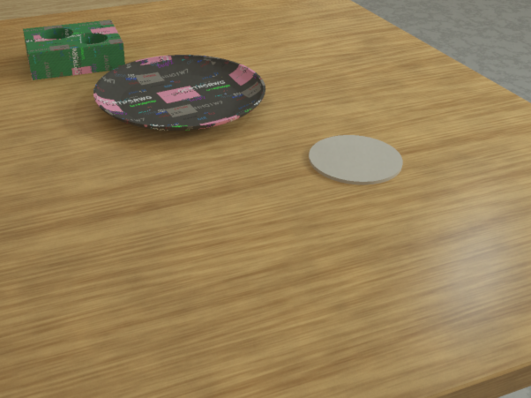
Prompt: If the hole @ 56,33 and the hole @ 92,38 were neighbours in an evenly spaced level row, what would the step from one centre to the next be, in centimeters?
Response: 5.8 centimetres.

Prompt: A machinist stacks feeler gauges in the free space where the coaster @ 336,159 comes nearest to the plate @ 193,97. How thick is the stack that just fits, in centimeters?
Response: 9.2 centimetres.

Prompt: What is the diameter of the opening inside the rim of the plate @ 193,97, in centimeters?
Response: 21.3 centimetres.

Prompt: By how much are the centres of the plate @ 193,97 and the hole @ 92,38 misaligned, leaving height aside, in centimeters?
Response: 18.0 centimetres.

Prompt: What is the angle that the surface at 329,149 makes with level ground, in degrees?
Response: 0 degrees.

